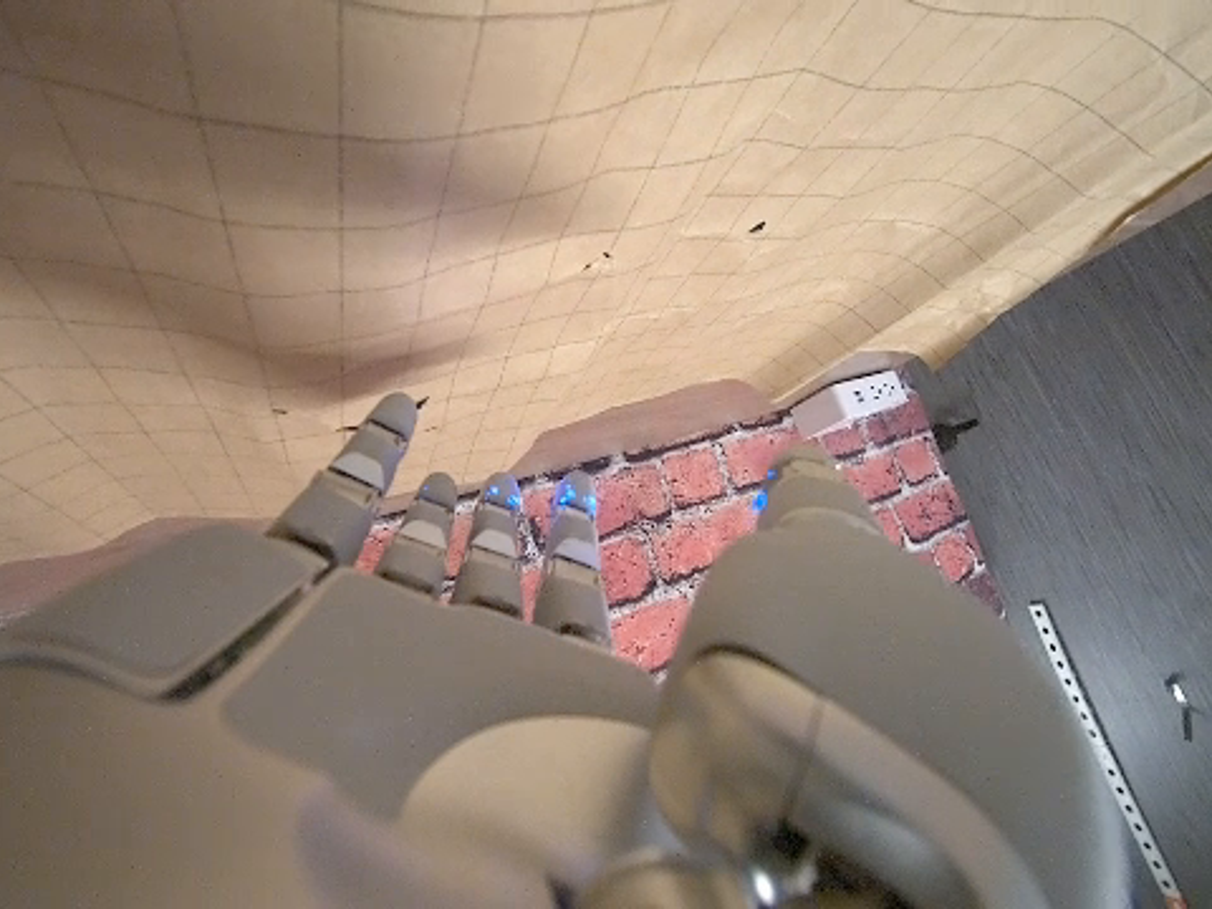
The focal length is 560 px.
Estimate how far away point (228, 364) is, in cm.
18.3
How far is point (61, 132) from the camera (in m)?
0.109
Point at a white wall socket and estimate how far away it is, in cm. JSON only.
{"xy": [852, 400], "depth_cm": 71.3}
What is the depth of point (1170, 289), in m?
1.290
